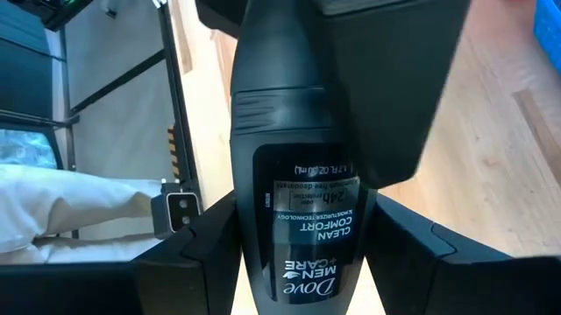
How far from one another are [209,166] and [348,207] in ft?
0.94

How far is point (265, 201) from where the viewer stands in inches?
2.94

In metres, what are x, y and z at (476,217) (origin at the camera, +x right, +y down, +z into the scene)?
(0.154, 0.047, 0.222)

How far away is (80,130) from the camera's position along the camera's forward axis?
1869 millimetres

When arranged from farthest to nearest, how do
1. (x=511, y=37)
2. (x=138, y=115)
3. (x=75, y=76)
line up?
(x=75, y=76)
(x=138, y=115)
(x=511, y=37)

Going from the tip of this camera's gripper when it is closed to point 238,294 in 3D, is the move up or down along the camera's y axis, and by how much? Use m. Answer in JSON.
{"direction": "down", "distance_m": 0.127}

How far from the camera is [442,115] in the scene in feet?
0.80

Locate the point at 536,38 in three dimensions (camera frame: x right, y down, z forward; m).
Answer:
(0.200, -0.093, 0.221)

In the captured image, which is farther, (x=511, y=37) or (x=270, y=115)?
(x=511, y=37)

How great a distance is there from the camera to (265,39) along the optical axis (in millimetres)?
67

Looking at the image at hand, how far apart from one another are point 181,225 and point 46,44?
2.54m

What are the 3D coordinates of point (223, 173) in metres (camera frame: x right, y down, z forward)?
(-0.067, 0.018, 0.333)

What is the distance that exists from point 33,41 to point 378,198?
2728 mm

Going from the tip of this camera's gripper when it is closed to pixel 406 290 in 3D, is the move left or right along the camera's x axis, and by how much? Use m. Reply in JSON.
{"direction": "right", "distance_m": 0.024}

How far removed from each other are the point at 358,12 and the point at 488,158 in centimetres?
23.7

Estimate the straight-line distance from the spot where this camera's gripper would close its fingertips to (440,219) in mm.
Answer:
176

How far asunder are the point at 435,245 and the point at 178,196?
11.31 inches

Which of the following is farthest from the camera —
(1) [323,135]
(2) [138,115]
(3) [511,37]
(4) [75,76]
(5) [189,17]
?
(4) [75,76]

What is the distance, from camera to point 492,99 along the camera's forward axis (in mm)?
228

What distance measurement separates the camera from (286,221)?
74 millimetres

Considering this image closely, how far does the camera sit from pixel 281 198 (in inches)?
2.88

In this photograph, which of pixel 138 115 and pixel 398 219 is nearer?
pixel 398 219

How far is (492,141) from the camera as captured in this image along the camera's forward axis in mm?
224

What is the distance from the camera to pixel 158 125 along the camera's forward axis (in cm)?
152.8

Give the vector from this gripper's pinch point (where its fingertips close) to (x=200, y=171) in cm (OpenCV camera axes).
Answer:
(-10.8, -0.2, 23.8)

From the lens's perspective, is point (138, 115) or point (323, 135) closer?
point (323, 135)

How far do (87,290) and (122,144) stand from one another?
184.4cm
